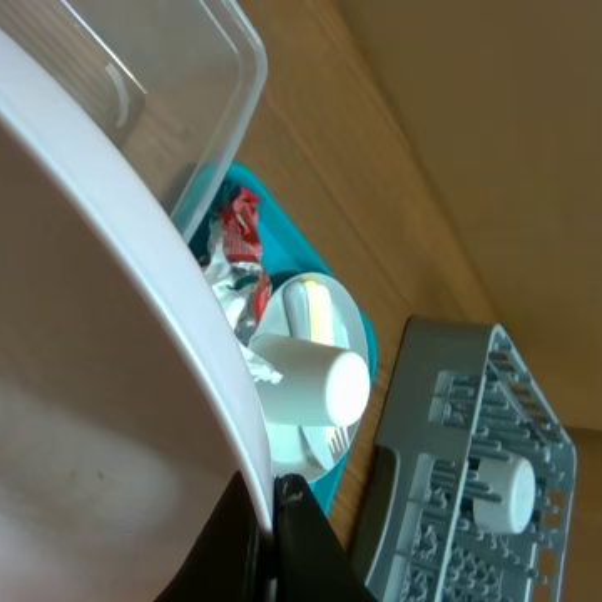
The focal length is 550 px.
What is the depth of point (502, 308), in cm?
88.6
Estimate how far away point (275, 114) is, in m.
0.478
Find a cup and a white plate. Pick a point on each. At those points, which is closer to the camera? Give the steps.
Cup: at (320, 395), depth ≈ 39.2 cm
White plate: at (293, 460), depth ≈ 48.9 cm
Comparison: 39.2 < 48.9
Closer: cup
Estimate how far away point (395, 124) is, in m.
0.638
